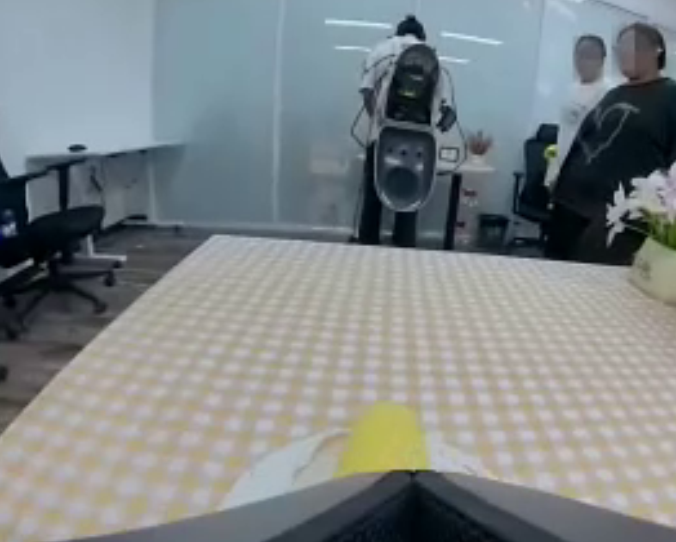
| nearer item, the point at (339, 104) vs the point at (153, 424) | the point at (153, 424) |
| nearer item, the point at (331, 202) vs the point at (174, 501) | the point at (174, 501) |
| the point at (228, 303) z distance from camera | 0.40 meters |
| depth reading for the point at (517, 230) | 3.21 meters |
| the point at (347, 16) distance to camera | 2.80 meters |
